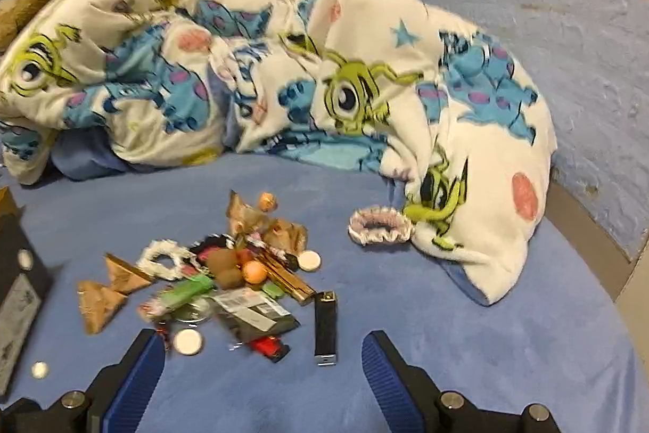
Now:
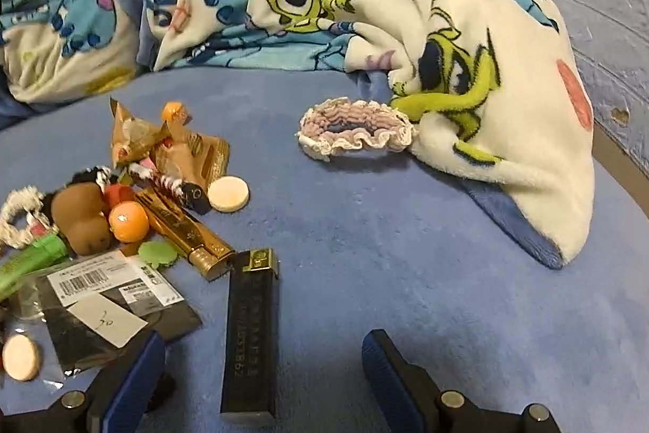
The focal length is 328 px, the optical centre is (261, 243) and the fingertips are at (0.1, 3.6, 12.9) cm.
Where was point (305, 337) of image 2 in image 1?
[351, 334]
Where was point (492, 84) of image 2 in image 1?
[460, 201]
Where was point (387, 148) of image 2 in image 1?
[396, 241]
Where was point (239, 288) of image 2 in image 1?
[319, 309]
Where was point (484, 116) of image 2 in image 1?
[453, 220]
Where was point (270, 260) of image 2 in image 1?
[334, 296]
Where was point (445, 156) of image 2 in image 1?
[427, 245]
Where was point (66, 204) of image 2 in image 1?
[217, 259]
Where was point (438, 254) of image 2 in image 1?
[418, 296]
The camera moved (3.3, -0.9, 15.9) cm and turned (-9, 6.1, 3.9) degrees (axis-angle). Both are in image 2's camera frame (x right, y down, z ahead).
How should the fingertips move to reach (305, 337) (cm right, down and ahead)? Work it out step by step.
Same point in image 1: (351, 334)
Lens distortion: too large to triangulate
Depth ≈ 12.5 cm
Right of the camera = (x − centre x) × depth / focal length = (305 − 261) × 12.5 / 328 = 1.7 cm
Down from the camera = (y − centre y) × depth / focal length = (337 − 243) × 12.5 / 328 = 3.6 cm
From the fingertips = (right, down, depth) − fingertips = (1.7, 3.6, 12.5) − (0.1, 3.6, 12.9) = (1.6, 0.0, -0.4) cm
Between the fingers? yes
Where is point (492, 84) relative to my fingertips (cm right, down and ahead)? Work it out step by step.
Same point in image 1: (460, 201)
Lens distortion: too large to triangulate
Depth ≈ 13.6 cm
Right of the camera ≈ 13.2 cm
Down from the camera ≈ -9.1 cm
From the fingertips = (right, down, depth) − fingertips = (13.2, -9.1, 13.6) − (0.1, 3.6, 12.9) = (13.1, -12.7, 0.7) cm
Between the fingers? no
